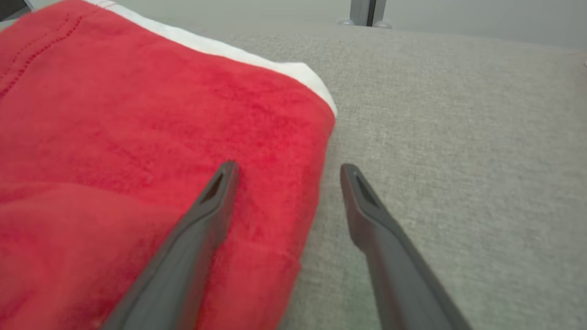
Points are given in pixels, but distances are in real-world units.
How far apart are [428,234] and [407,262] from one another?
5.1 cm

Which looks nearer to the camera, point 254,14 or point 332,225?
point 332,225

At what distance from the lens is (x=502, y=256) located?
10.3 centimetres

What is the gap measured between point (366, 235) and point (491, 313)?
0.06 metres

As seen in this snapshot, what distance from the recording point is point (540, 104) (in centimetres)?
16.0

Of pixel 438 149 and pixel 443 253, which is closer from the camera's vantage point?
pixel 443 253

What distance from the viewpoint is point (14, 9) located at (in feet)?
4.92

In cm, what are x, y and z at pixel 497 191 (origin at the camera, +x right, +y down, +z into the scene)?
(9.5, 1.2, 12.1)

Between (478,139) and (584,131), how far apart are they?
0.217 feet

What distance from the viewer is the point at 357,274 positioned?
0.333ft

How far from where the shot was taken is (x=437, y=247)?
0.11 m

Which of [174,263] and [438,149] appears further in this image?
[438,149]

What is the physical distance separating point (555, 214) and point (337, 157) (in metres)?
0.10

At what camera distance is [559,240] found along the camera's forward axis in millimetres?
105

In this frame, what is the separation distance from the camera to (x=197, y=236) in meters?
0.07

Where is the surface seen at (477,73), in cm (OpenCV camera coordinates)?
(13.3, -6.6, 18.5)

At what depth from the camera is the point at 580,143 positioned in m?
0.14

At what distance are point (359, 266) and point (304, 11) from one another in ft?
1.81

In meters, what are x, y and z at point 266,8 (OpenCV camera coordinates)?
(-0.058, -0.335, 0.543)

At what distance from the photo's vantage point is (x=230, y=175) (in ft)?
0.31

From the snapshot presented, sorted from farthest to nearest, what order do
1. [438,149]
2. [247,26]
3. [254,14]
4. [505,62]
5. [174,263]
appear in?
1. [254,14]
2. [247,26]
3. [505,62]
4. [438,149]
5. [174,263]

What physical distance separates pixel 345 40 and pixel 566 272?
20.7 centimetres

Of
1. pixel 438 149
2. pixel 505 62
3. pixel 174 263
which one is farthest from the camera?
pixel 505 62
